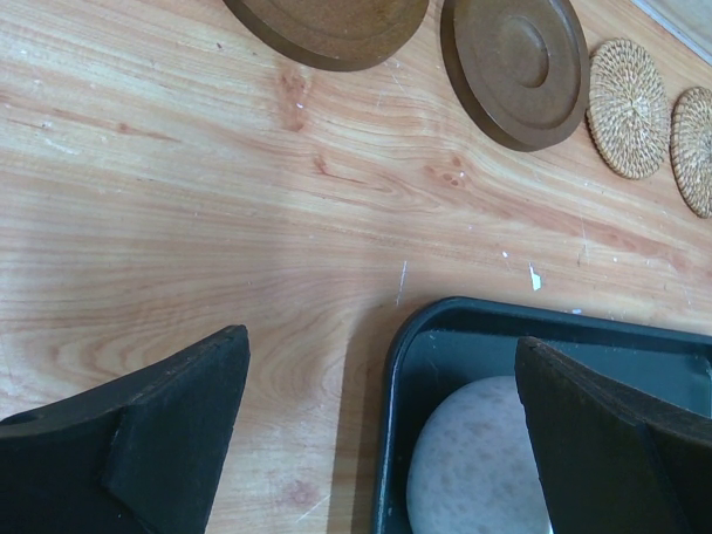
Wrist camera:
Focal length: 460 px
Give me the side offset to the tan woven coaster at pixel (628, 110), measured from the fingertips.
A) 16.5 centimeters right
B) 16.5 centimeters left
A
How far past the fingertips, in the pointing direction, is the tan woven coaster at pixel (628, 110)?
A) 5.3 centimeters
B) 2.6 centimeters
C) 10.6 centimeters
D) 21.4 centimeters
D
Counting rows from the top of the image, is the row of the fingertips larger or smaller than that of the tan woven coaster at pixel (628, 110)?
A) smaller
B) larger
B
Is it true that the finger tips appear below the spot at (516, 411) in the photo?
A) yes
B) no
B
